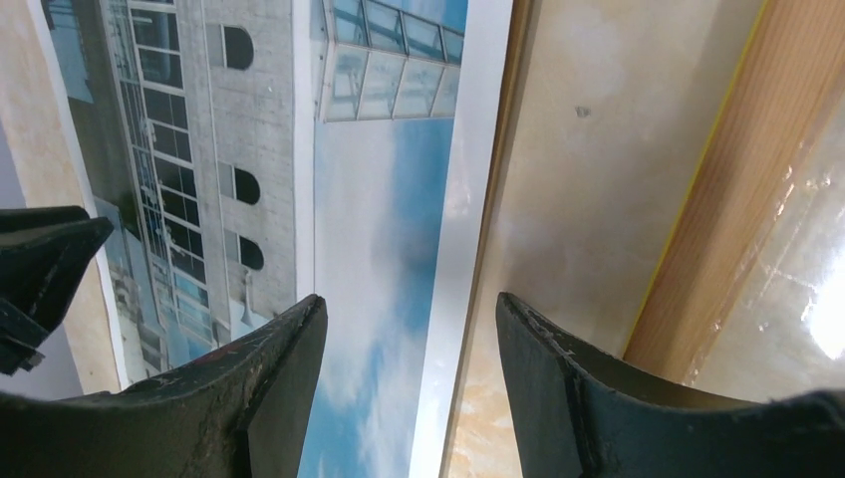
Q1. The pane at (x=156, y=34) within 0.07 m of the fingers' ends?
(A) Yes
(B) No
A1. (B)

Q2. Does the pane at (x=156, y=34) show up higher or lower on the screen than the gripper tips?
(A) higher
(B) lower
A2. (A)

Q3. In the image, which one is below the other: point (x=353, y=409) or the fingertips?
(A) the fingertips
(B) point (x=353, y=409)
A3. (B)

